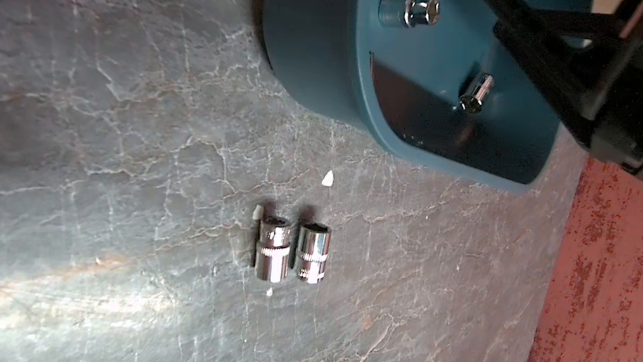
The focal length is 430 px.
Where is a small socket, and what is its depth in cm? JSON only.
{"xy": [315, 235], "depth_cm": 21.5}
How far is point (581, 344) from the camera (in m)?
0.703
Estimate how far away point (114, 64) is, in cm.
14.2
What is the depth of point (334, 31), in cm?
13.6
